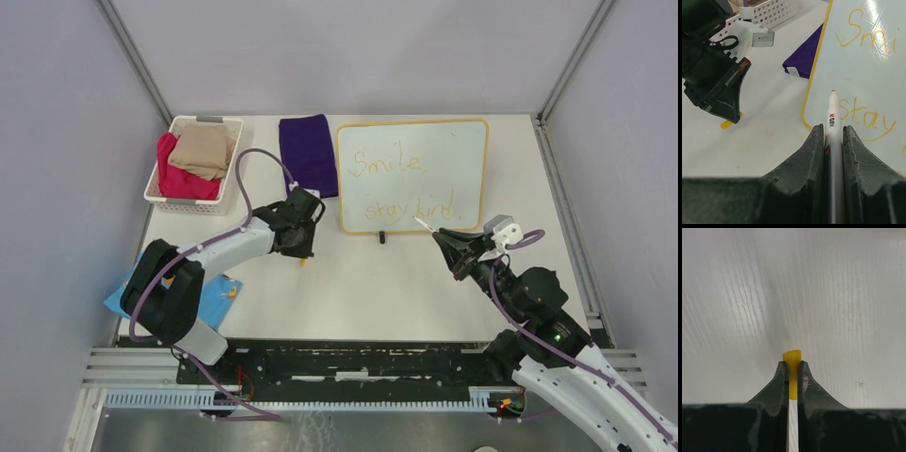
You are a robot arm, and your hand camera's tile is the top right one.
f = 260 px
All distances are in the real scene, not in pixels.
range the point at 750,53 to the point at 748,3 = 12 cm.
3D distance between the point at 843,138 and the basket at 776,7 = 67 cm.
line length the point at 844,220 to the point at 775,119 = 43 cm.
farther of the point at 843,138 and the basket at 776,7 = The basket at 776,7.
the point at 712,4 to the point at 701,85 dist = 13 cm.
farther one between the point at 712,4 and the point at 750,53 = The point at 750,53.
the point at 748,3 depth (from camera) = 67 cm.
